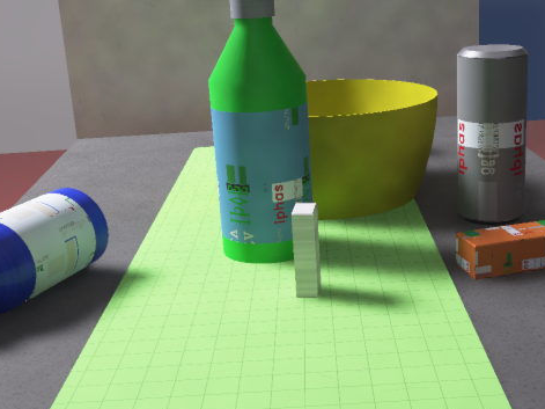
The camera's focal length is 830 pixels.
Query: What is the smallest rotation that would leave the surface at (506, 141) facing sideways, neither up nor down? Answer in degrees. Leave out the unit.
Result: 0
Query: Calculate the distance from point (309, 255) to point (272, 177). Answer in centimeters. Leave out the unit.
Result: 7.8
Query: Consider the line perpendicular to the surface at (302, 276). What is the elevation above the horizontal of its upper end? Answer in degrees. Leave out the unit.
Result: 0
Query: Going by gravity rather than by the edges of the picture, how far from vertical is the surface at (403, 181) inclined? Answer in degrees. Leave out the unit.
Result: 18
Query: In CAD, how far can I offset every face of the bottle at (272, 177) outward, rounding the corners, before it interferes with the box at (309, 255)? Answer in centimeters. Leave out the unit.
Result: 4.6
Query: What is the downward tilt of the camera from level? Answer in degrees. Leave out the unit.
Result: 16
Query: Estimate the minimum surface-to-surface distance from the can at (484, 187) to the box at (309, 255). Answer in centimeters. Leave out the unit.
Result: 16.2
